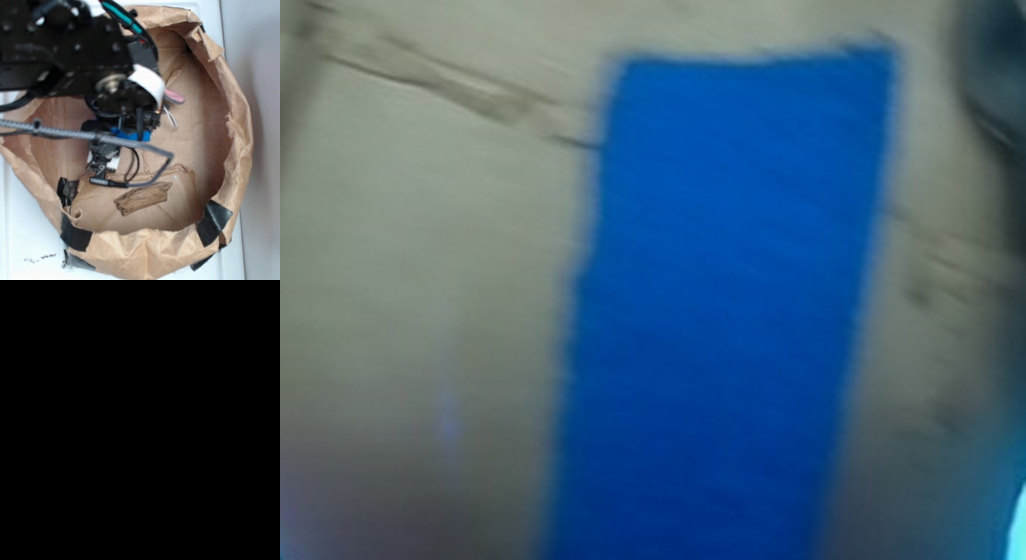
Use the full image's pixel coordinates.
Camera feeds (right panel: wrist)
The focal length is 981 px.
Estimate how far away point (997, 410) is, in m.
0.103
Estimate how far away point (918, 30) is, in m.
0.107
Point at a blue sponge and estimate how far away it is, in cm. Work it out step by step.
Pixel: (707, 398)
Opposite edges: (566, 370), (843, 420)
Apparent size = sqrt((843 - 566)**2 + (420 - 370)**2) = 281 px
True size ~ 3.0 cm
Distance = focal length * true size / apparent size = 981 * 3.0 / 281 = 10.5 cm
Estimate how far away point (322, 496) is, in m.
0.107
